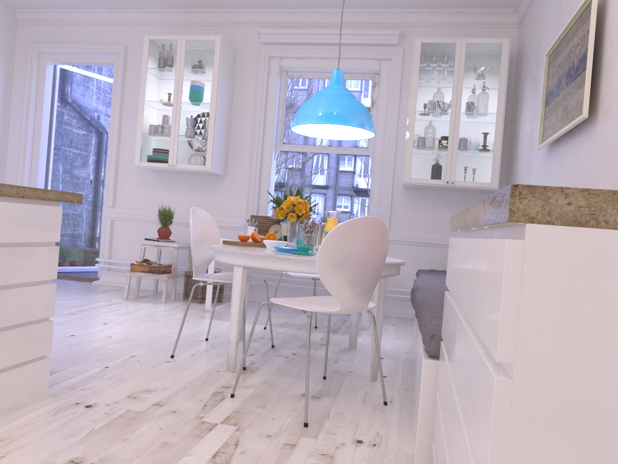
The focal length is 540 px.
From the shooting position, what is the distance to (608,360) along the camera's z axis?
2.00 feet

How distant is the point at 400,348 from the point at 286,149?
2.61m

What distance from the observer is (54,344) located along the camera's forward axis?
303 centimetres

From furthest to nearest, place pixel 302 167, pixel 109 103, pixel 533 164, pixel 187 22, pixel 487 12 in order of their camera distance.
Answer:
1. pixel 302 167
2. pixel 109 103
3. pixel 187 22
4. pixel 487 12
5. pixel 533 164

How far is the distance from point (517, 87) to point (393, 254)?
6.18 ft

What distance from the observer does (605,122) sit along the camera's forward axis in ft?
7.94

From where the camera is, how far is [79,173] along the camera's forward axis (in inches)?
255

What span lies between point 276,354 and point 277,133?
2903 millimetres

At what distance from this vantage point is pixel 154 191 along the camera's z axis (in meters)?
5.65

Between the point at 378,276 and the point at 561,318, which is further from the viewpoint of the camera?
the point at 378,276

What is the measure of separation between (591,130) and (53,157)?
18.5 ft

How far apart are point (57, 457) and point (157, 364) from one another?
1.14 meters

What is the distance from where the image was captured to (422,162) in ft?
15.5

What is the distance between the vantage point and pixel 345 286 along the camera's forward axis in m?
2.19

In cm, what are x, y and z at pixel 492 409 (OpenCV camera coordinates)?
(22, 21, 64)

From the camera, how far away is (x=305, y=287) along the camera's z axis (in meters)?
5.26

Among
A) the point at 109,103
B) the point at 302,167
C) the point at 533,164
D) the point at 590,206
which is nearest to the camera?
the point at 590,206

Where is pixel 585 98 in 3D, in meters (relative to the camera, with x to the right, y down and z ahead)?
(1.30, -0.63, 2.52)

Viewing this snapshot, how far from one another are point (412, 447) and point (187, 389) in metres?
1.04

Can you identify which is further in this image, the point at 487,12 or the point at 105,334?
the point at 487,12

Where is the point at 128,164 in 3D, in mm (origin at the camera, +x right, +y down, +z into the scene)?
(-1930, -725, 5714)

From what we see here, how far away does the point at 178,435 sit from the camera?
74.8 inches

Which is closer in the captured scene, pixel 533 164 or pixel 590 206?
pixel 590 206
